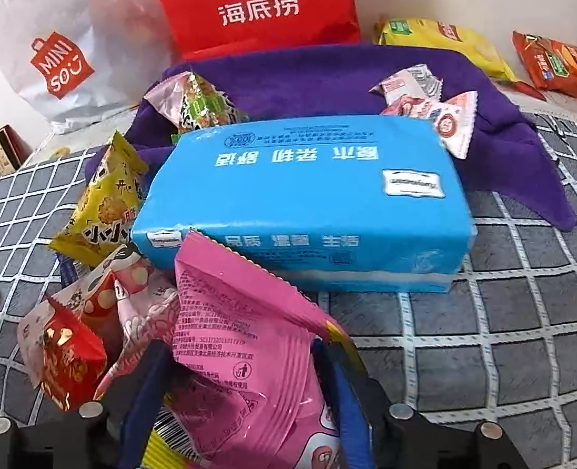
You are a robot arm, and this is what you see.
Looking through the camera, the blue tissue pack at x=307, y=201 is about 5 in away.
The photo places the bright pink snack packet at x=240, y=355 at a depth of 4 in.
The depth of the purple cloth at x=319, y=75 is 13 in.
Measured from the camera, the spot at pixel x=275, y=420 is 3 in away.
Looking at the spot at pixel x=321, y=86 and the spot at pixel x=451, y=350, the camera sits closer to the spot at pixel x=451, y=350.
